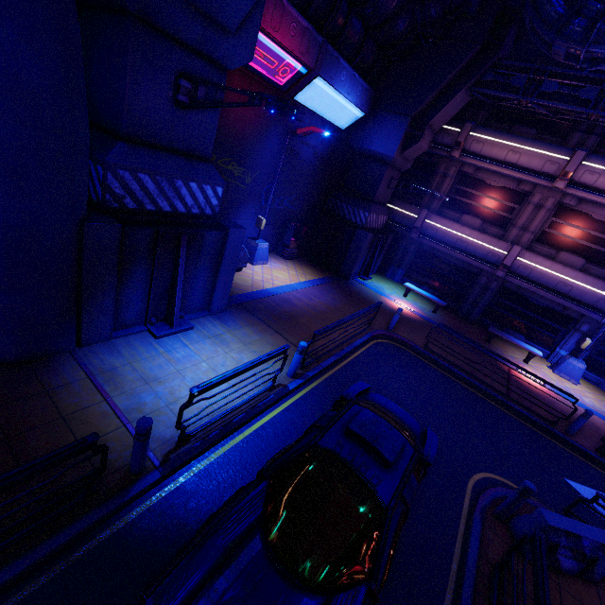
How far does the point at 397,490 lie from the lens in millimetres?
4254

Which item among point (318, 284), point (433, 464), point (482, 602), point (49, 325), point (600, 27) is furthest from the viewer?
point (318, 284)

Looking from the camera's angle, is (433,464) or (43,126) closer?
(43,126)

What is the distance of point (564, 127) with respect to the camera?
14.6 metres

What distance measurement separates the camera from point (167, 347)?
739cm

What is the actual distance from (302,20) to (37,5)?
842cm

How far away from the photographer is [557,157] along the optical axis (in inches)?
551

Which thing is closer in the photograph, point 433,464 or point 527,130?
point 433,464

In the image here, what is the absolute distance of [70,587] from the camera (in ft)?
11.8

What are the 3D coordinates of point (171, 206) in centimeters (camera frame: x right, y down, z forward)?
(-310, -227, 716)

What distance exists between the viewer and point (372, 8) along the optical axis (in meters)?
11.0

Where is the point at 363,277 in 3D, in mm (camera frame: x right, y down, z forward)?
(3616, -1485, 17938)

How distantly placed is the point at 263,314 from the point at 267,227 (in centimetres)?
649

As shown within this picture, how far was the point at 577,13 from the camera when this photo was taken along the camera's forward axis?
8594 millimetres

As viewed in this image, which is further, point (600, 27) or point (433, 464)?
point (600, 27)

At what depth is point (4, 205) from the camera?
441 centimetres

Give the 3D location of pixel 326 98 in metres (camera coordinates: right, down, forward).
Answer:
(1.04, -8.76, 13.01)

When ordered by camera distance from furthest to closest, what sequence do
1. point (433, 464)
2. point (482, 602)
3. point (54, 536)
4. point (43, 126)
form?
1. point (433, 464)
2. point (482, 602)
3. point (43, 126)
4. point (54, 536)

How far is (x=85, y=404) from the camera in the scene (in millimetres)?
5418

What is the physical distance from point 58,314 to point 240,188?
8780 millimetres

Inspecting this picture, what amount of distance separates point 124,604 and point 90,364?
4.13 meters

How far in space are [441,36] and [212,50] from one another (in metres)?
10.9

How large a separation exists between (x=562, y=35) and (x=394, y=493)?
496 inches
